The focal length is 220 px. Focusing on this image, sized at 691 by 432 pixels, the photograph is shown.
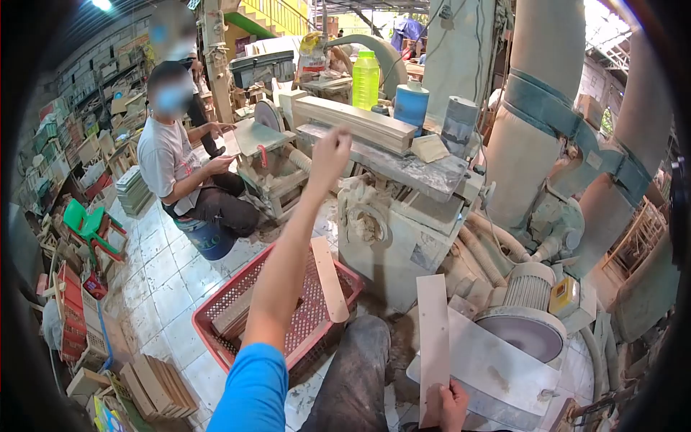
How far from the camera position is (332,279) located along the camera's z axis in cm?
78.1

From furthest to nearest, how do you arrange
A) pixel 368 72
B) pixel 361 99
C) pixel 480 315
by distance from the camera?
1. pixel 361 99
2. pixel 368 72
3. pixel 480 315

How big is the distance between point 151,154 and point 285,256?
77.0cm

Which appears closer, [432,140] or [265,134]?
[432,140]

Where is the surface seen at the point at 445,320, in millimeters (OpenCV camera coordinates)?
(208, 229, 412)

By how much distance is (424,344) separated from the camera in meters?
0.396

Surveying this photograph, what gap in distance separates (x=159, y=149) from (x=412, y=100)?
0.906 metres

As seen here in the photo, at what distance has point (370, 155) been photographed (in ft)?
1.723

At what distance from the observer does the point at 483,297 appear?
2.173 ft

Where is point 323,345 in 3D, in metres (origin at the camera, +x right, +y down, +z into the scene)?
(-0.111, 0.538, 0.794)

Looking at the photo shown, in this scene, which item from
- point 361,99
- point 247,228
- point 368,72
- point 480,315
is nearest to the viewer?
point 480,315

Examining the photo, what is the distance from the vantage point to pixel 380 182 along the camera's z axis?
2.272 feet

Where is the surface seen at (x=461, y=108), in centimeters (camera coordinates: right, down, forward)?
(29.2, -27.8, 47.9)

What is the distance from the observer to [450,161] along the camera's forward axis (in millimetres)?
524

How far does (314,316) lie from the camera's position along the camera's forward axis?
1009 mm

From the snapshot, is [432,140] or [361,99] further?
[361,99]

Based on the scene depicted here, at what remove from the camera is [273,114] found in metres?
1.019

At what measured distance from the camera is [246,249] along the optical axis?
125.1 cm

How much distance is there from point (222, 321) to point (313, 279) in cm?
52.4

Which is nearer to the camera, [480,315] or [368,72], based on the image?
[480,315]

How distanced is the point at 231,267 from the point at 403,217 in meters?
1.061

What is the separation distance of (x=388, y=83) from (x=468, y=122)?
3.113 ft

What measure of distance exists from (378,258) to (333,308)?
0.837 ft
